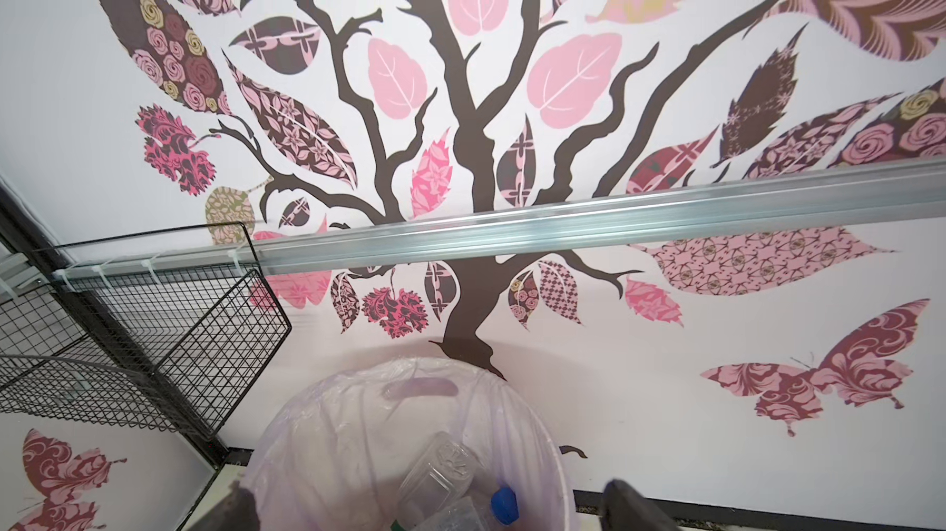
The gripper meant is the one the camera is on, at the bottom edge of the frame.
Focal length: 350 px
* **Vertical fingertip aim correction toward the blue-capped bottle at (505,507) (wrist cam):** down
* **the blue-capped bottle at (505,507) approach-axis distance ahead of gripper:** 19 cm
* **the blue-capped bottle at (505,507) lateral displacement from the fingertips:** right: 9 cm
